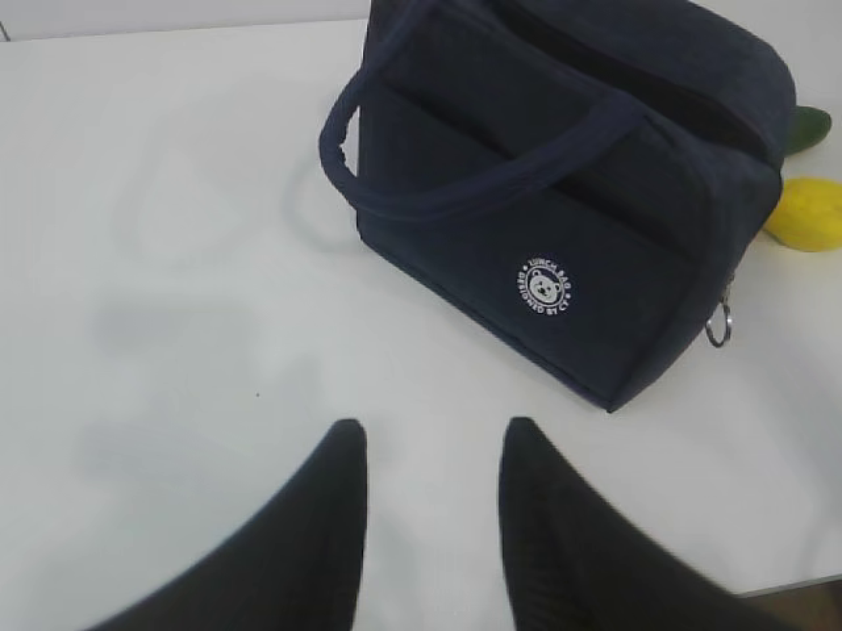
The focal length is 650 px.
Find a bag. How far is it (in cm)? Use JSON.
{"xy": [566, 197], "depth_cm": 33.2}
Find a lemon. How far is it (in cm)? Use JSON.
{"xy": [809, 214], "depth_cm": 49.8}
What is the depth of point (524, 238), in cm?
37.0
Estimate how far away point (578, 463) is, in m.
0.397
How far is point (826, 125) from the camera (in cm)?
58.2
